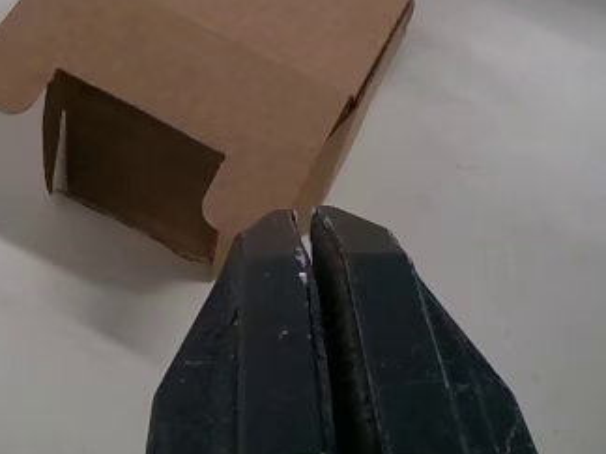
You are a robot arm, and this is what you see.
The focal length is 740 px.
From where the camera is, is the point at column 412, row 122 the more distant one compared to the point at column 169, row 413? True or false?

True

From where the camera is, is the point at column 77, row 363 the more distant one compared to the point at column 305, row 395? True or false?

True

From where the camera is, is the point at column 505, row 195 the more distant one compared to the point at column 216, row 312? True or false?

True

Tell me if the point at column 406, row 111 is beyond 80 centimetres from the camera. True or false?

False

